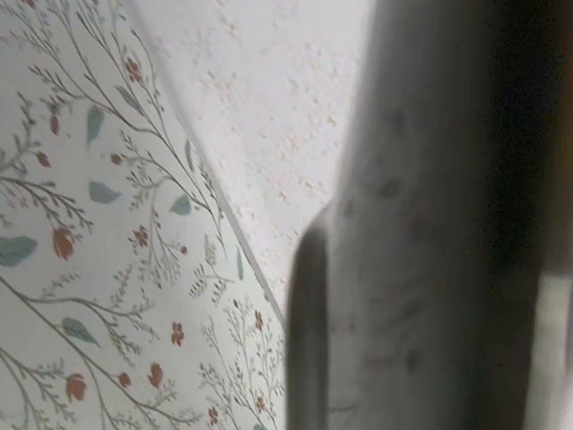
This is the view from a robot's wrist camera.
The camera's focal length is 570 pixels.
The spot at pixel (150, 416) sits 0.364 m from the camera.
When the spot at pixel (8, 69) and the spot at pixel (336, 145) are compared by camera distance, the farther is the spot at pixel (336, 145).
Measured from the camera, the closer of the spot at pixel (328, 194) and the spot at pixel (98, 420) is the spot at pixel (98, 420).
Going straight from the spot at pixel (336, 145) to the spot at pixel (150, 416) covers 0.279 m.
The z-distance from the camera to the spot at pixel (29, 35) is 0.337 m.
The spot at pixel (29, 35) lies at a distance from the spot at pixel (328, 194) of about 0.295 m.
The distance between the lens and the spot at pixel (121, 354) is 0.350 m.
